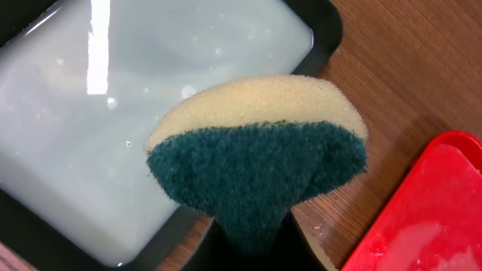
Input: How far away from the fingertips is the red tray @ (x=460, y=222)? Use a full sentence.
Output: The gap from the gripper tips to the red tray @ (x=460, y=222) is around 31.7 centimetres.
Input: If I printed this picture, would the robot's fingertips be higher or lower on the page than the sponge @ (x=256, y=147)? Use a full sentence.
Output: The robot's fingertips are lower in the picture.
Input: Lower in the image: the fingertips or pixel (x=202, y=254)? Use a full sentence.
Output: Pixel (x=202, y=254) is lower in the image.
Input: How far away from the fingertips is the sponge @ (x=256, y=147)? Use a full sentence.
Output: The gap from the gripper tips to the sponge @ (x=256, y=147) is around 4.3 centimetres.
